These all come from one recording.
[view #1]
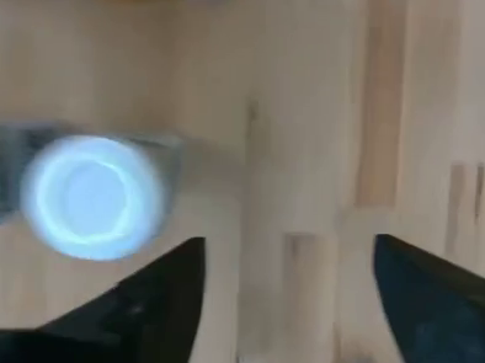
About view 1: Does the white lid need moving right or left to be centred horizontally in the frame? right
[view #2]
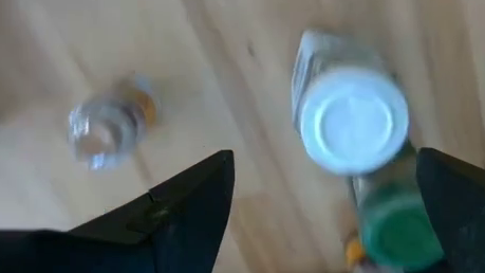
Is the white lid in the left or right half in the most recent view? right
